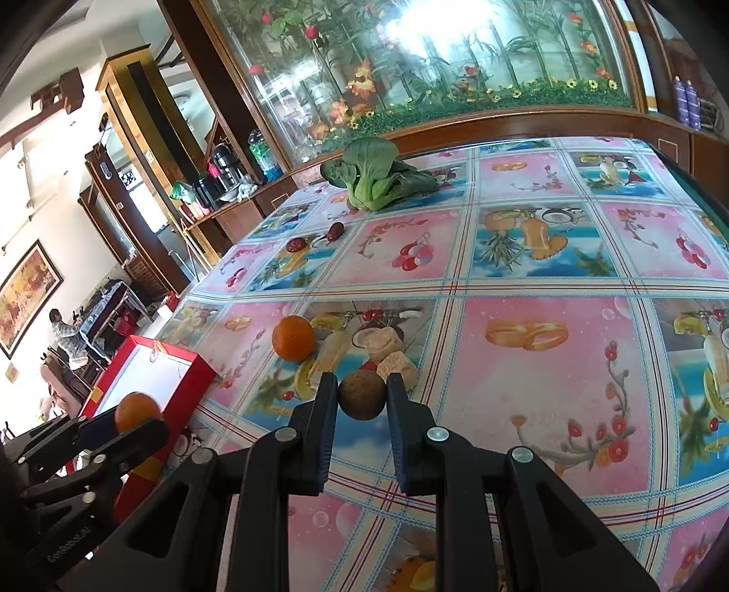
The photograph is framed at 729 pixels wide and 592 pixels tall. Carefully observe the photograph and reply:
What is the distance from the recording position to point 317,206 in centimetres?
51.5

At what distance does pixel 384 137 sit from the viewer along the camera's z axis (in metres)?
1.056

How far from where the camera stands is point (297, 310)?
27.2cm

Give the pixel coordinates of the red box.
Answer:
(191, 364)

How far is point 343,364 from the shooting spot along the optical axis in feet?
0.648

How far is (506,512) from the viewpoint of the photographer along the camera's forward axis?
53 millimetres

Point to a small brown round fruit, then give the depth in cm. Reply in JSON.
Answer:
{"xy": [362, 394], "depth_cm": 11.4}

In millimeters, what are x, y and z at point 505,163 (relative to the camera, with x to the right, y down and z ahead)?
(210, -210, 329)

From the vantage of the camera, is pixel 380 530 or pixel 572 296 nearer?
pixel 380 530

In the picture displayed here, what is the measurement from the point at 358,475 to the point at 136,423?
128mm

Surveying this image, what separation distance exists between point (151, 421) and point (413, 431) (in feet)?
0.436

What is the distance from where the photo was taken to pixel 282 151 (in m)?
1.304

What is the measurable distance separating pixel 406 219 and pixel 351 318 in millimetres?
162

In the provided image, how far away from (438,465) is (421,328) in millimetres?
128

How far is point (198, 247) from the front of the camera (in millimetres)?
1956

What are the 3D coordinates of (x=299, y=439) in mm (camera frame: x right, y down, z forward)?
(-19, 40, 77)

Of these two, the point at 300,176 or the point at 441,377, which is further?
the point at 300,176

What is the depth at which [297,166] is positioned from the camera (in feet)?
4.430

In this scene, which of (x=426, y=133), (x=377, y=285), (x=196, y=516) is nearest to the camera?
(x=196, y=516)
